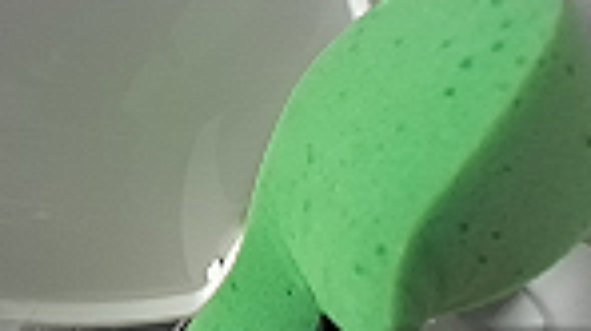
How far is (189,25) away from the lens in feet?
0.72

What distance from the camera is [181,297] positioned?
0.32 m

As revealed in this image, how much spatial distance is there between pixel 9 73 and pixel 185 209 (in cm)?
14.8

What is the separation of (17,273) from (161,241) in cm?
10.1

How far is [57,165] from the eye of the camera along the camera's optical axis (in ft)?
0.76

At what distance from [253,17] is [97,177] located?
0.16 metres

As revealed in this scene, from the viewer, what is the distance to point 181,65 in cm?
23.2

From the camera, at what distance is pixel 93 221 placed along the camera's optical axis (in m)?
0.26

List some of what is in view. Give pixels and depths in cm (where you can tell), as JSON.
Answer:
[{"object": "raised lid", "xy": [93, 149], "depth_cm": 23.7}, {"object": "sponge", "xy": [433, 169]}]

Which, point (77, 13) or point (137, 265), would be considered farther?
point (137, 265)

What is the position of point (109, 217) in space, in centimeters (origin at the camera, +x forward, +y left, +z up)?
(26.5, 14.3, -4.0)

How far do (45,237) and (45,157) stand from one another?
65 mm

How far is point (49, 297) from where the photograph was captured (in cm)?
26.6

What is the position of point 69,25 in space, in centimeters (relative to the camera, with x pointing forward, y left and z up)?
(19.7, 12.9, 8.0)

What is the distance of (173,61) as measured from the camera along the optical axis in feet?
0.75

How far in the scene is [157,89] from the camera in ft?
0.77

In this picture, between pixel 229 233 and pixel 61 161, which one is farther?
pixel 229 233
